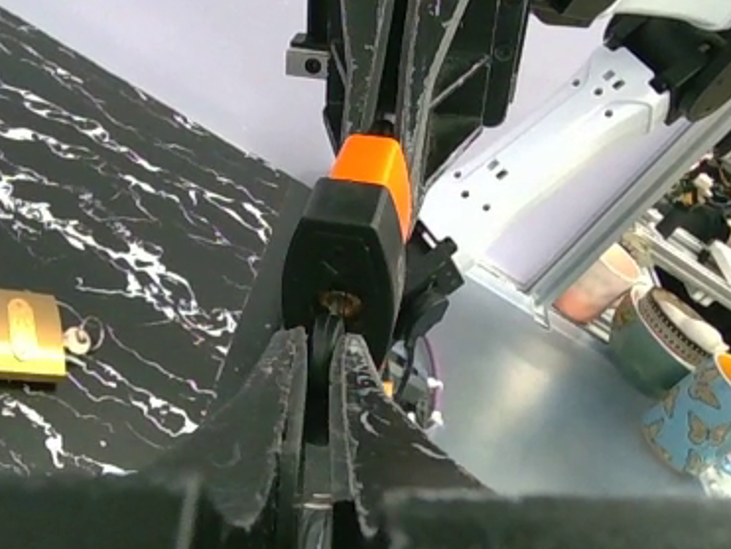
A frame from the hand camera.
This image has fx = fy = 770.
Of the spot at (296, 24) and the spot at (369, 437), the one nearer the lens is the spot at (369, 437).
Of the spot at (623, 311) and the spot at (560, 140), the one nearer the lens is the spot at (560, 140).
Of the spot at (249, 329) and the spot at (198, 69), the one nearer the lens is the spot at (249, 329).
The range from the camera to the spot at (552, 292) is 94 centimetres.
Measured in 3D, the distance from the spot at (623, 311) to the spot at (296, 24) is 51 centimetres.
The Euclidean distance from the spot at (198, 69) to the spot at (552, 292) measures 49 centimetres.
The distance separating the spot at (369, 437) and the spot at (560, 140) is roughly 50 centimetres.
